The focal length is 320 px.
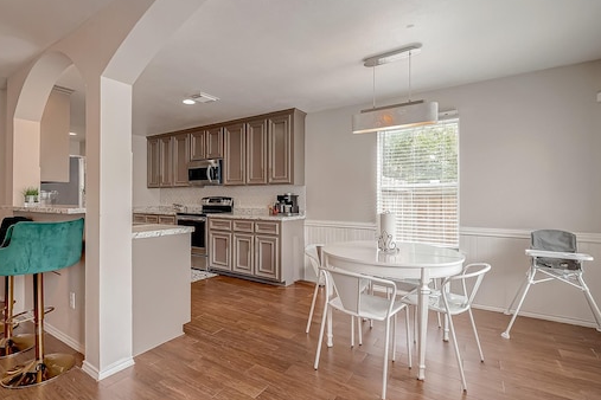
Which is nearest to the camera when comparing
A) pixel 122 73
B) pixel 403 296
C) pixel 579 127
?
pixel 122 73

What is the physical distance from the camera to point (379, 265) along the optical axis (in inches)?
89.4

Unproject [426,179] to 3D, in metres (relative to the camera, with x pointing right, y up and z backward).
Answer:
(1.52, 0.26, -4.08)

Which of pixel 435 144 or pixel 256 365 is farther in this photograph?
pixel 435 144

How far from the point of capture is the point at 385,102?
13.9 ft

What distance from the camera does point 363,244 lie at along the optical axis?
3.10 metres

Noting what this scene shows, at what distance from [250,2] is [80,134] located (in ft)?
18.5

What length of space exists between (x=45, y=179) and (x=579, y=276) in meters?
5.37

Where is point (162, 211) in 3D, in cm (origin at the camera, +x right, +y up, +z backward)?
(-288, -23, -633)

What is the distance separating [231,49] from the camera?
2.64 metres

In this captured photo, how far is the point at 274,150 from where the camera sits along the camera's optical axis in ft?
15.8

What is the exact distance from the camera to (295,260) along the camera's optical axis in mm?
4787

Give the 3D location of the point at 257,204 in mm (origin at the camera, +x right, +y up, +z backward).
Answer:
(-767, -70, -5455)

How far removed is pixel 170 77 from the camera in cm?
324

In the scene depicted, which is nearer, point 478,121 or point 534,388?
point 534,388

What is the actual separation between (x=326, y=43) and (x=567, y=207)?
113 inches

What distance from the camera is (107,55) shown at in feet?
6.53

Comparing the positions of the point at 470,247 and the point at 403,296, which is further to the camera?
the point at 470,247

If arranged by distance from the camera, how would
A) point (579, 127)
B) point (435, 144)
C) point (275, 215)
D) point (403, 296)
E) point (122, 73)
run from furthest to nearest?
point (275, 215), point (435, 144), point (579, 127), point (403, 296), point (122, 73)

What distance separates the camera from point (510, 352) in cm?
276

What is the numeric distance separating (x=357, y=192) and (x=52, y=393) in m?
3.76

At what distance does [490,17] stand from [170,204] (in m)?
6.11

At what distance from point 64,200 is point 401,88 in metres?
6.04
